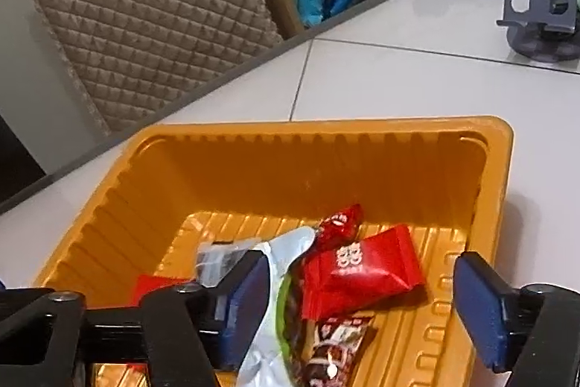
Sanity check: how long is the red candy at (348, 278) really in centimeters?
Answer: 6.5 cm.
the red candy at (348, 278), width
(Unit: centimeters)
Answer: 3.6 cm.
